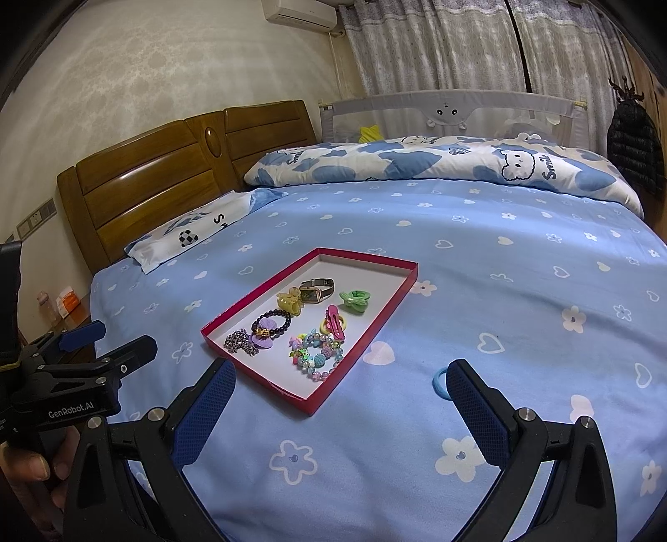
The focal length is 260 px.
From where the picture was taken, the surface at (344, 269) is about 479 millimeters away.
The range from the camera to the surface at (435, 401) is 223 millimeters.
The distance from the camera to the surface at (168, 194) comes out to 1023 millimeters.
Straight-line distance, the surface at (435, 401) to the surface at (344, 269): 305 millimeters.
